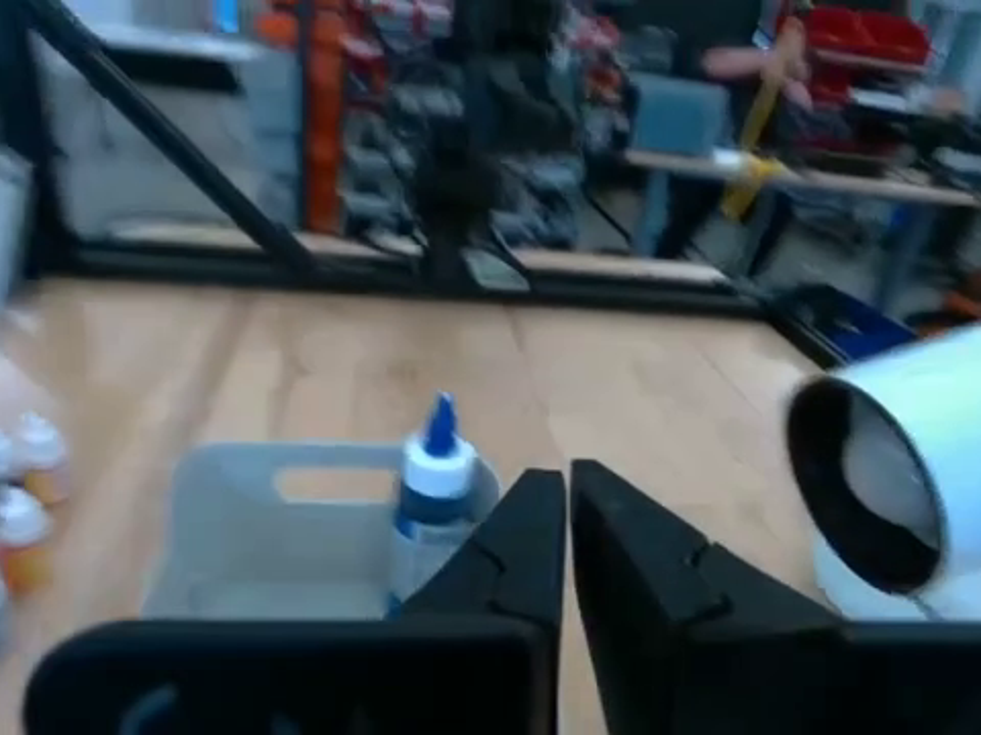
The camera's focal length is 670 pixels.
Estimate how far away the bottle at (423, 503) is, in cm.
27.2
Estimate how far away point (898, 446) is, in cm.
31.0
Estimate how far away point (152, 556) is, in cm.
32.9
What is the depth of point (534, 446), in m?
0.46
